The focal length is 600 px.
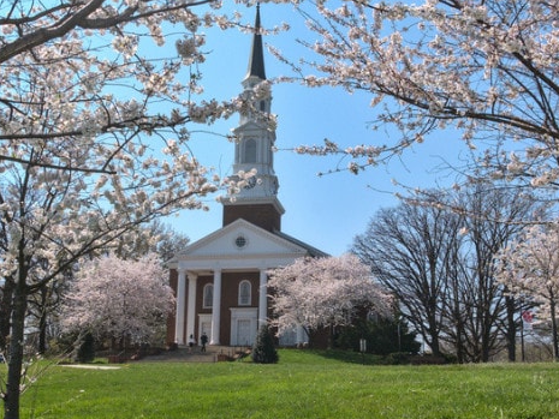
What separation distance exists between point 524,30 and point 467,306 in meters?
31.3

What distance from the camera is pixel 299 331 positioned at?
40.0 meters

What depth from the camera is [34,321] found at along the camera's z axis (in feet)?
23.2

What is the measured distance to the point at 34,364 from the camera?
689 cm

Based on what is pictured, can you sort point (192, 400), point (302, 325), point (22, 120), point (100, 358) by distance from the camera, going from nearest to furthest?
point (22, 120) → point (192, 400) → point (100, 358) → point (302, 325)

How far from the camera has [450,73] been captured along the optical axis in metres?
6.47

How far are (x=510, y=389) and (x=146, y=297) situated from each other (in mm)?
31934

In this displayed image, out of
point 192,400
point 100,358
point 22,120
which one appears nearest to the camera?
point 22,120

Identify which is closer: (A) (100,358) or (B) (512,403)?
(B) (512,403)

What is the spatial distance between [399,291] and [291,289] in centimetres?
758

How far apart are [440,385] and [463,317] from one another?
26894mm

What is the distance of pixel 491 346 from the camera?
37776 mm

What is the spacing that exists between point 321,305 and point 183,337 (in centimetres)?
1206

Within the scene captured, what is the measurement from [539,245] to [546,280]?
150cm

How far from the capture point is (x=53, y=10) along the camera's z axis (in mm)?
4647

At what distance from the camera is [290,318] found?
36751 mm

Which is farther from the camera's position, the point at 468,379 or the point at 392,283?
the point at 392,283

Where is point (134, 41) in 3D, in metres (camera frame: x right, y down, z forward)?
(-1.32, -1.53, 5.46)

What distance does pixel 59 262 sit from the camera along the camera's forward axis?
22.2 ft

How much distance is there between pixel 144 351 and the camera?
3485 cm

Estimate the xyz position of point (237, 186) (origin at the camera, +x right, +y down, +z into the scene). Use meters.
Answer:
(-0.55, -0.29, 7.80)

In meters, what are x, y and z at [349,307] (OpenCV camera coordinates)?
(4.10, 5.81, 35.37)

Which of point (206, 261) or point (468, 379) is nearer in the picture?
point (468, 379)
